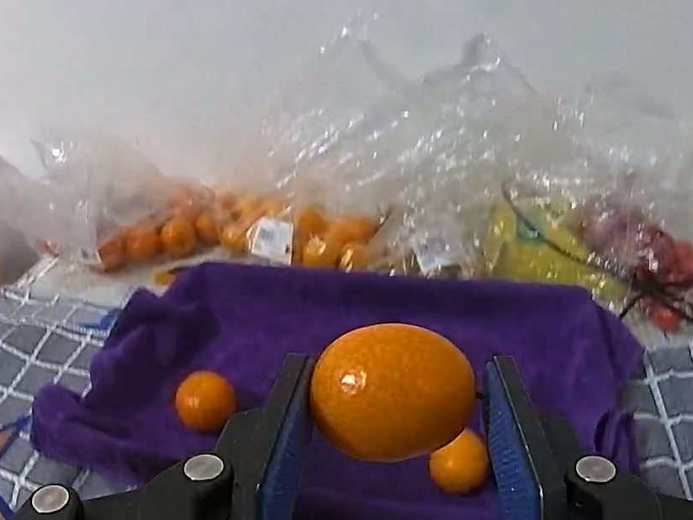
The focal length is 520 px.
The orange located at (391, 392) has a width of 35 millimeters.
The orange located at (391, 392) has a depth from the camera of 103 millimeters.
